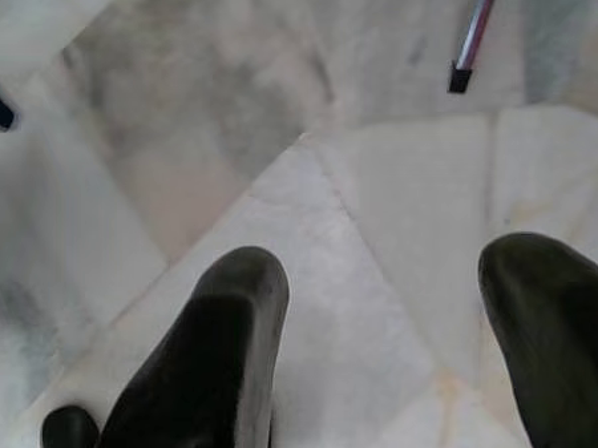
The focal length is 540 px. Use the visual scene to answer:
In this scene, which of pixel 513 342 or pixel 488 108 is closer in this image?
pixel 513 342

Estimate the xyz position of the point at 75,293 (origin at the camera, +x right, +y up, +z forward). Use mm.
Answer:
(-262, -81, 619)

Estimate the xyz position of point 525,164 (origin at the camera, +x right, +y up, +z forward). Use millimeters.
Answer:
(268, 70, 631)

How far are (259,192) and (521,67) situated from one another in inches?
13.54

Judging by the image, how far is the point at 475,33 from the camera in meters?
0.635

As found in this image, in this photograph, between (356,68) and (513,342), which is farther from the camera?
(356,68)

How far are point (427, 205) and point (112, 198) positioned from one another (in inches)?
14.63

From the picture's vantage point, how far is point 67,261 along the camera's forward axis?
62.3 cm

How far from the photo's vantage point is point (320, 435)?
0.606m

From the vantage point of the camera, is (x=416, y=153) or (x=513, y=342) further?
(x=416, y=153)

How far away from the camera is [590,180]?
2.068 ft

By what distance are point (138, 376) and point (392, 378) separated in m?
0.587

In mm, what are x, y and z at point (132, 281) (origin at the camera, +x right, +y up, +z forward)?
(-195, -67, 620)

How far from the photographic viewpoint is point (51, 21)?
65.7 cm

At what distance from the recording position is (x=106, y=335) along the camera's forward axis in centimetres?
61.4

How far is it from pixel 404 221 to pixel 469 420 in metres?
0.245

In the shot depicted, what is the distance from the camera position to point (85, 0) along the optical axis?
0.659 m

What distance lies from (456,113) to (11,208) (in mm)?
539

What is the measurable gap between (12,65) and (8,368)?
0.362 m

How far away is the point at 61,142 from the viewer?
2.096ft

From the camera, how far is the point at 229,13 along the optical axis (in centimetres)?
65.5
